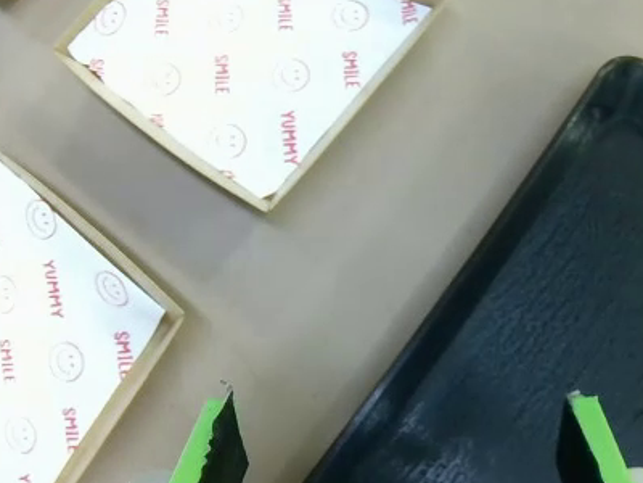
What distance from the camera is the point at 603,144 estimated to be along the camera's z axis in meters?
0.265

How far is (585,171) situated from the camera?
26.2 cm

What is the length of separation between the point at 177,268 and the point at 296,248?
0.177 feet

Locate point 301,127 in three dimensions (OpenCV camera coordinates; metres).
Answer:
(-0.010, -0.052, 0.263)

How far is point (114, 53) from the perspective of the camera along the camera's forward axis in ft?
0.837

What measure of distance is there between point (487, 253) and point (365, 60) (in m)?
0.109

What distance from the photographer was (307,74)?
0.267 m

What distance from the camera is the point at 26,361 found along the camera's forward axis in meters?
0.245

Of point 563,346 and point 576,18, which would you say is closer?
point 563,346

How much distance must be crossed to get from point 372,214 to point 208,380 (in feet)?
0.339

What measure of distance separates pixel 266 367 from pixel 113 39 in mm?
167

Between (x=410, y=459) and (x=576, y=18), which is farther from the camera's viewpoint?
(x=576, y=18)

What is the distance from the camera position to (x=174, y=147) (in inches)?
9.61

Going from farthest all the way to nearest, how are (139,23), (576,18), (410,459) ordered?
(576,18), (139,23), (410,459)

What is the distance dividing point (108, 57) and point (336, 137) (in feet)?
0.378

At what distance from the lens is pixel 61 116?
266 millimetres

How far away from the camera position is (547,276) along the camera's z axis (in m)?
0.252

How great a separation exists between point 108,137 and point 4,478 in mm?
171

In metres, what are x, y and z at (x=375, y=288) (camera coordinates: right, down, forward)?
(0.024, 0.021, 0.255)

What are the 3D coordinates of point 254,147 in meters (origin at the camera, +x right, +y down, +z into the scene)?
(-0.031, -0.042, 0.260)

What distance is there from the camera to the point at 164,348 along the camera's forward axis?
9.67 inches

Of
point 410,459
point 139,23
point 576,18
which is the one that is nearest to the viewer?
point 410,459
